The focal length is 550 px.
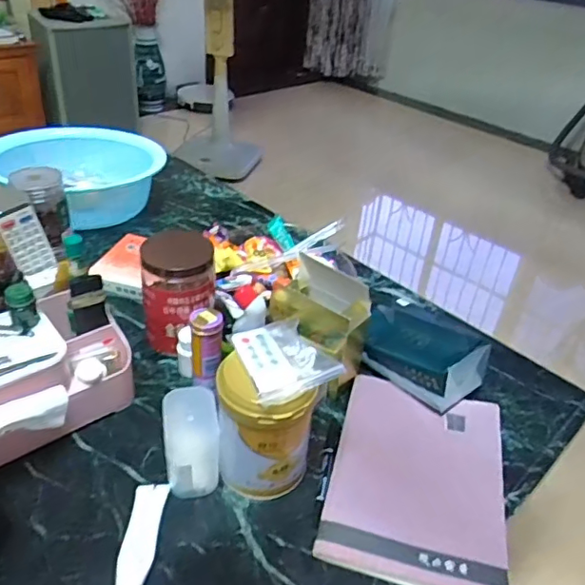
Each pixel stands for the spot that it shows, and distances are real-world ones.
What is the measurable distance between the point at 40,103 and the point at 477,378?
7.406 ft

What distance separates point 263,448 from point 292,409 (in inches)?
2.28

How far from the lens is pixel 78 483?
1.955 feet

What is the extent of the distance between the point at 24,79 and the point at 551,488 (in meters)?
2.31

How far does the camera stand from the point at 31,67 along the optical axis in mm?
2208

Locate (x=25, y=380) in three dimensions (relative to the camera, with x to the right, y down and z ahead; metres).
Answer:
(-0.278, 0.091, 0.577)

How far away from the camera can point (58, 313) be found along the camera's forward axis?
683mm

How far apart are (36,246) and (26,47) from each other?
193.0cm

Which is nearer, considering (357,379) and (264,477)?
(264,477)

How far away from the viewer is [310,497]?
1.980ft

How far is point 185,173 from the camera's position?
125.0 centimetres

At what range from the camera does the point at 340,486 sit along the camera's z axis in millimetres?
597

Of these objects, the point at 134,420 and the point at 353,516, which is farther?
the point at 134,420

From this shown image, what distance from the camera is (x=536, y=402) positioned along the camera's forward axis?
0.75 metres

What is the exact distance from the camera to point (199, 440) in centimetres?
59.5

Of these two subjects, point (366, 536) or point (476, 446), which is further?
point (476, 446)

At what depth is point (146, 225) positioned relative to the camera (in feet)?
3.35

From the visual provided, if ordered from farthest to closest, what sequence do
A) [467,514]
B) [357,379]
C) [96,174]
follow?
[96,174] > [357,379] > [467,514]

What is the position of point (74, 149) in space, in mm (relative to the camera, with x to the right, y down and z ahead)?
(-418, -274, 1046)

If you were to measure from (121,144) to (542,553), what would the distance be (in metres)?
1.25

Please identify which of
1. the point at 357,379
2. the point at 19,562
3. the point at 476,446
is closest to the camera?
the point at 19,562

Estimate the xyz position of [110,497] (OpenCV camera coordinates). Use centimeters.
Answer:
(-19.0, 21.4, 58.6)

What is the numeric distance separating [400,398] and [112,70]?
2211 mm
